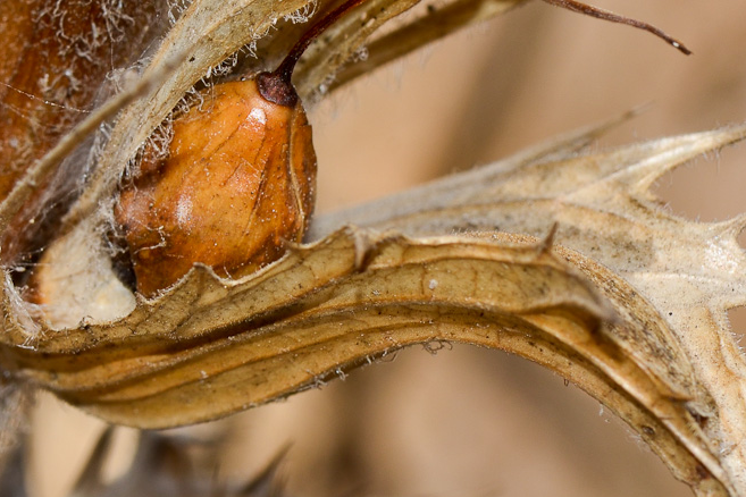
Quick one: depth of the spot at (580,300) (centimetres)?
~8.7 centimetres

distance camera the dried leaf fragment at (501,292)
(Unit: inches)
~3.6 inches

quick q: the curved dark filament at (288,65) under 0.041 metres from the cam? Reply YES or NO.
NO

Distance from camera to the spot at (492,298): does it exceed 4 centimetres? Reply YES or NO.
YES

